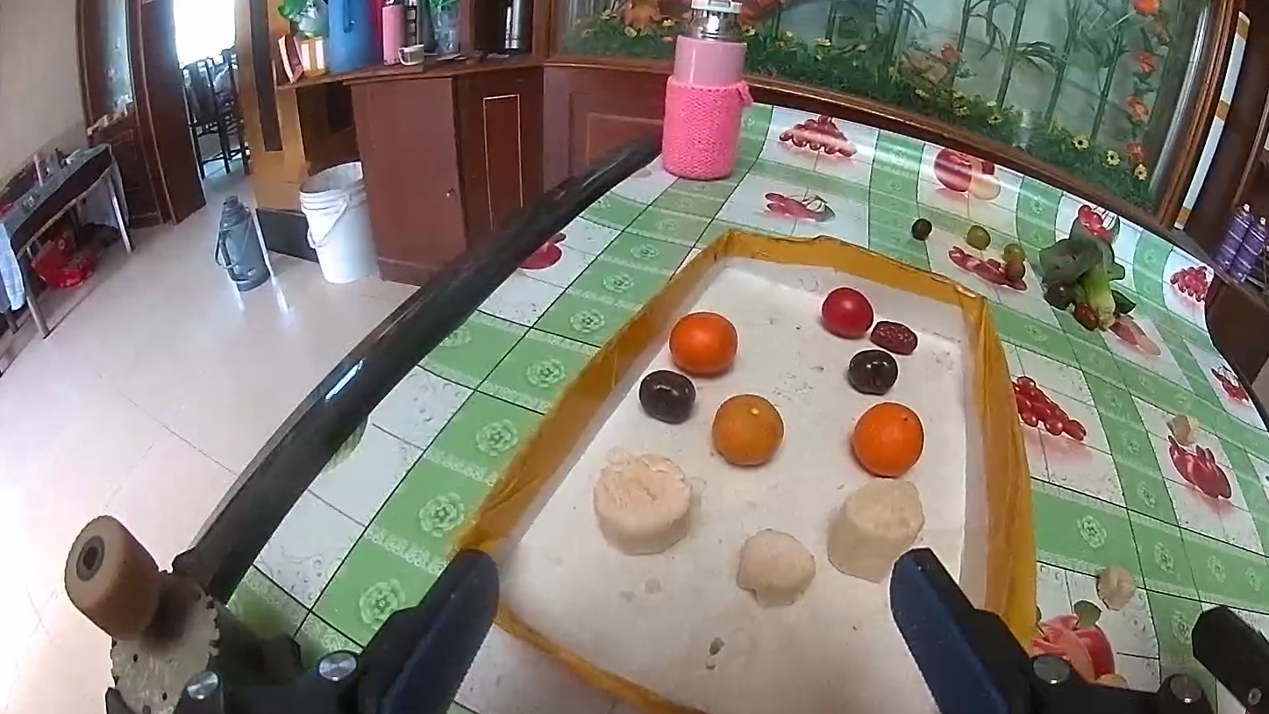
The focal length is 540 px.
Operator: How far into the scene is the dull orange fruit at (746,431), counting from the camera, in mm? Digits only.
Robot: 231
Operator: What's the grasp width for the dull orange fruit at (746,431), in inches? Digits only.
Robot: 1.2
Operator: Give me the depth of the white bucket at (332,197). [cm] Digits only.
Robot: 137.5
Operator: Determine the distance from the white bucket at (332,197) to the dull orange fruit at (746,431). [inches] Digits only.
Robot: 70.3
